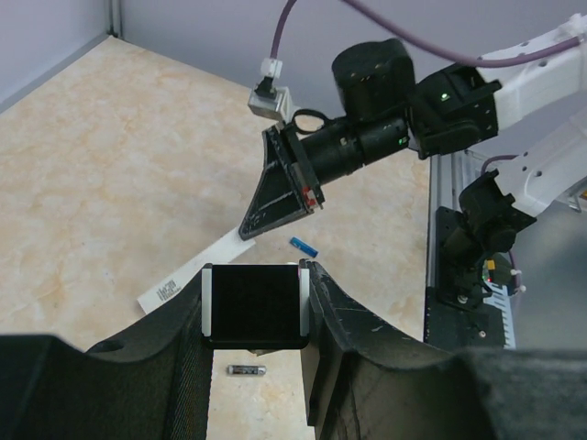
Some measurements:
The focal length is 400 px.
What distance separates the spot at column 446, row 236 from the camera? Answer in a sentence.

The spot at column 446, row 236 is at a depth of 66.3 centimeters.

Depth ordering question: the spot at column 543, row 232 in front of the spot at column 301, row 249 relative to the camera? Reply YES or NO.

NO

nearer the camera? the spot at column 77, row 207 or the spot at column 554, row 310
Answer in a sentence.

Measured from the camera, the closer of the spot at column 77, row 207 and the spot at column 554, row 310 is the spot at column 77, row 207.

depth of the spot at column 533, row 76
Answer in a sentence.

As far as I can tell, the spot at column 533, row 76 is 37.3 centimeters from the camera.

Guess how far the spot at column 139, row 177 is from the lens. Answer in a sentence.

The photo places the spot at column 139, row 177 at a depth of 57.8 centimeters.

How far from the spot at column 543, row 232 is the spot at column 554, row 310? Answer in a sentence.

The vector from the spot at column 554, row 310 to the spot at column 543, row 232 has a length of 17.6 centimeters.

distance the spot at column 301, row 249 and the spot at column 77, row 207
Answer in a sentence.

The straight-line distance between the spot at column 301, row 249 and the spot at column 77, row 207 is 31.5 centimeters.

